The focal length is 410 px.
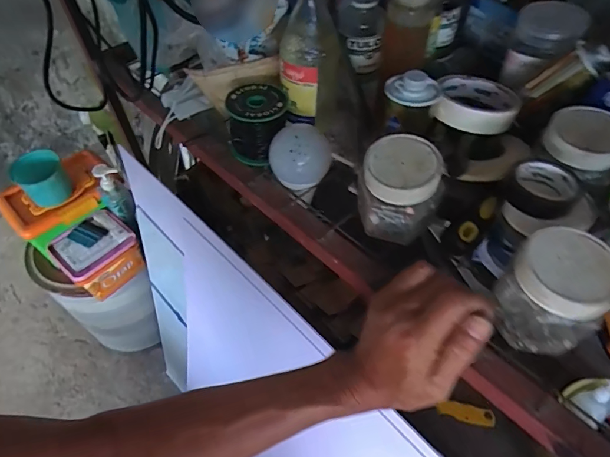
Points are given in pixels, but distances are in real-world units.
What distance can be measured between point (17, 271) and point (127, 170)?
116.0cm

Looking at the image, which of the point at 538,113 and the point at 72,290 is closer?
the point at 538,113

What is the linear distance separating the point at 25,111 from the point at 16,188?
0.844m

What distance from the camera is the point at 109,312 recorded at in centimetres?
123.5

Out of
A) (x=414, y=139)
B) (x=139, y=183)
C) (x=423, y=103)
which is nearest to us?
(x=414, y=139)

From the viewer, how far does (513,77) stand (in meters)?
0.496

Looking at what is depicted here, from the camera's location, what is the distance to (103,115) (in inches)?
48.62

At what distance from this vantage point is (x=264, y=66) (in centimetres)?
49.0

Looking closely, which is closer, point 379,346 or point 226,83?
point 379,346

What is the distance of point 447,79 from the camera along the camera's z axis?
1.551 feet

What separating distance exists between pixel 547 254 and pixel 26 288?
187.4 centimetres

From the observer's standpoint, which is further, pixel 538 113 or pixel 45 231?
pixel 45 231

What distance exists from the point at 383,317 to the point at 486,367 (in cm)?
9.2

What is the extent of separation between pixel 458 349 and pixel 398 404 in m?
0.072

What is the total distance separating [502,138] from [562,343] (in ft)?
0.780

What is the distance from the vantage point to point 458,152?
421mm

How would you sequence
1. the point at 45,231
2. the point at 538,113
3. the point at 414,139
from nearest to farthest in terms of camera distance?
the point at 414,139 < the point at 538,113 < the point at 45,231

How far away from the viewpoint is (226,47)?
1.479 ft

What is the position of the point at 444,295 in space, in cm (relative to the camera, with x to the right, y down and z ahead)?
(10.3, 5.0, 30.7)

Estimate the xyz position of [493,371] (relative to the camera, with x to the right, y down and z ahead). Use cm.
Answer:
(14.8, 11.2, 32.7)

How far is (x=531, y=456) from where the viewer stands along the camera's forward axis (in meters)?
0.604

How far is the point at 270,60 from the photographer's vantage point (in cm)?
48.6

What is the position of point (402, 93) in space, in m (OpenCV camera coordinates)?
(0.098, -0.135, 0.415)
